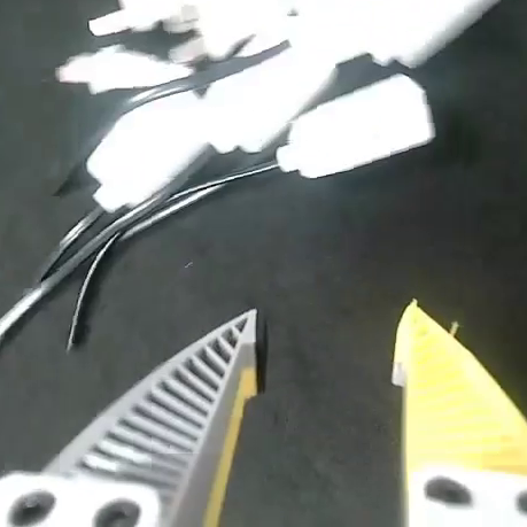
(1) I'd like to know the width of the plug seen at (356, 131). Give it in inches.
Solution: 1.1 inches
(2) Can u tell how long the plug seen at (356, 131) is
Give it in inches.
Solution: 2.5 inches
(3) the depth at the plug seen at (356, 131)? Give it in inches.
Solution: 7.7 inches
